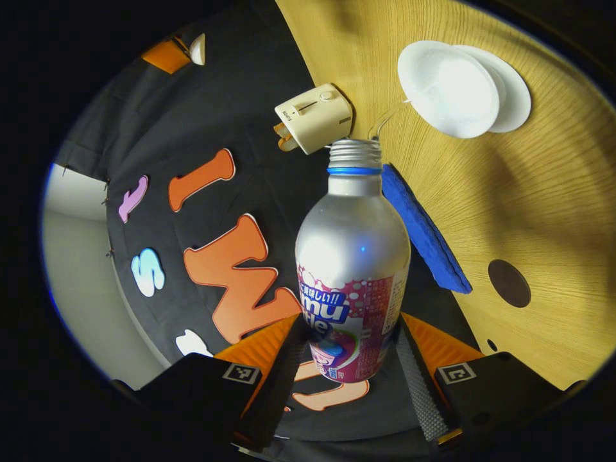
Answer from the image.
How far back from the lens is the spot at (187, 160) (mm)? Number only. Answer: 583
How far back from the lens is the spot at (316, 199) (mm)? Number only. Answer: 569
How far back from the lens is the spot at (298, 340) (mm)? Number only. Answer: 115
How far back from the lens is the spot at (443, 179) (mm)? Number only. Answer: 237
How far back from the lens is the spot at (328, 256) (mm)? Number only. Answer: 91
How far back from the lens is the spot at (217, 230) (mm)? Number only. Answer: 607
